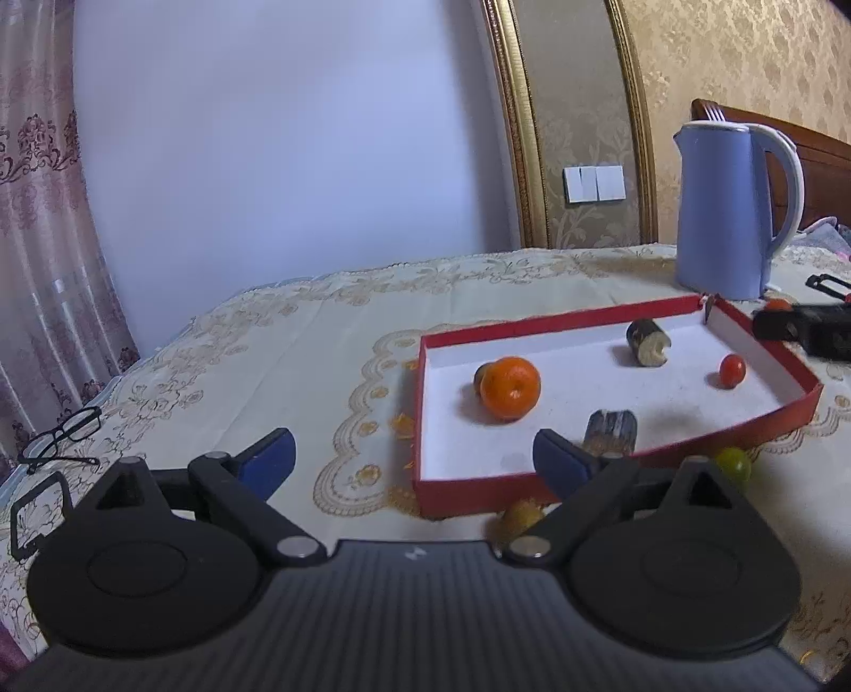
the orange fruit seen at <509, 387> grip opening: 2 inches
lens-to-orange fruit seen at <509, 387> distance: 11 inches
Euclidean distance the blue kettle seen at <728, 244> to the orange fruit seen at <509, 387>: 15 inches
